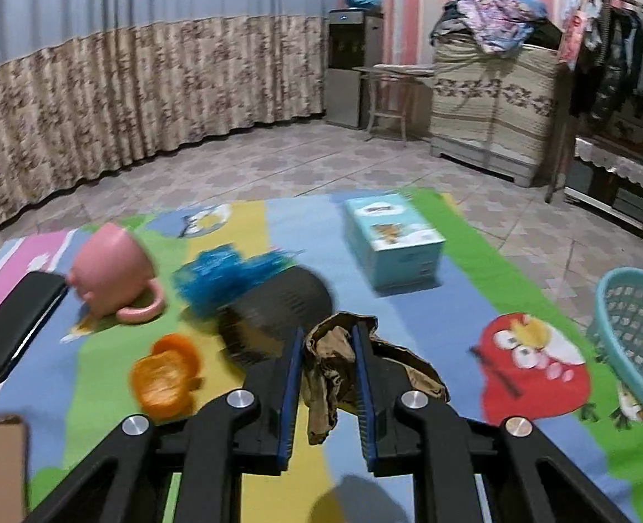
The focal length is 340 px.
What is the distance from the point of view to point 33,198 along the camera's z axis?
5.086ft

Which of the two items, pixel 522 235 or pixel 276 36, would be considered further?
pixel 276 36

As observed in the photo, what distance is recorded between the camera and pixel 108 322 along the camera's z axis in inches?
10.91

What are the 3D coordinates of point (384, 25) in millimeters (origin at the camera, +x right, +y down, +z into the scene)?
(518, -1960, 2331)

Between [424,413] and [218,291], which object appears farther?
[218,291]

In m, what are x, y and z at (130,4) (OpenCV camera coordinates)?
(-1.208, -1.588, 1.429)

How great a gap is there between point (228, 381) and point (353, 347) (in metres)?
0.17

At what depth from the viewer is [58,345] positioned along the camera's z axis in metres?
0.25

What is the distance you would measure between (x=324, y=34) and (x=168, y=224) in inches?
112.59

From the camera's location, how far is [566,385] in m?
0.22

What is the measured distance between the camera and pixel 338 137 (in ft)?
8.15

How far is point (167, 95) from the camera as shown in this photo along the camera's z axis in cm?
197.8

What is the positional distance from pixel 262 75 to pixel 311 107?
0.58 metres

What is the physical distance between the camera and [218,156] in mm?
2146

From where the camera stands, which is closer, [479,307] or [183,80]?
[479,307]

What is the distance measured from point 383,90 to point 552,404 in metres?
2.69

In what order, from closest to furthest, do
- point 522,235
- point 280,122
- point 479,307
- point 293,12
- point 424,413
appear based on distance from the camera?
point 424,413 < point 479,307 < point 522,235 < point 293,12 < point 280,122

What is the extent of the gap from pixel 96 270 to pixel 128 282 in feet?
0.11

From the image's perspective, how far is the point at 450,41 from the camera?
1670 mm

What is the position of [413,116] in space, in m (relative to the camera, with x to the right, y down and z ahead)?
(0.712, -1.119, 2.421)

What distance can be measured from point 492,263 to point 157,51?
233.1 cm

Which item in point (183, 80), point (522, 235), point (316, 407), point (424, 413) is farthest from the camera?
point (183, 80)

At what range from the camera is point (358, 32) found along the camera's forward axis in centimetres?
227.3
